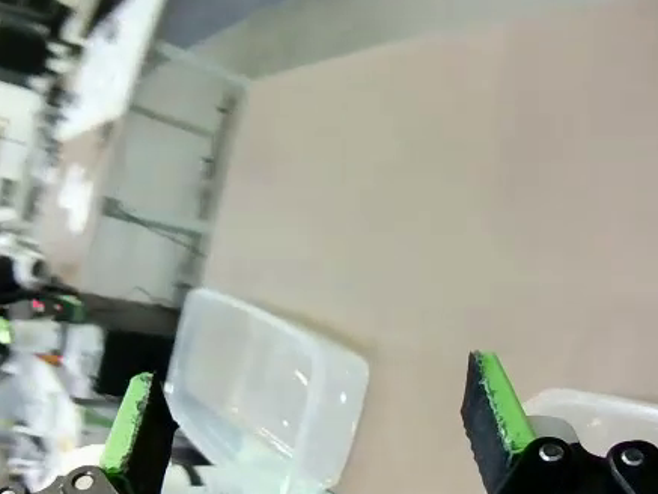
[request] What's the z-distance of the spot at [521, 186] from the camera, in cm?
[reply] 52.7 cm
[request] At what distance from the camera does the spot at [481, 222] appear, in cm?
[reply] 55.7 cm
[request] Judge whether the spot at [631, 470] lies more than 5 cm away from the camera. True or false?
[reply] true
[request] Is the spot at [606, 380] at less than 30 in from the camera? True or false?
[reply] true
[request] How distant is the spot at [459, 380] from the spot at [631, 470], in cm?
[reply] 46.4 cm
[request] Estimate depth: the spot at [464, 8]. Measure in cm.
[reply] 165.1 cm
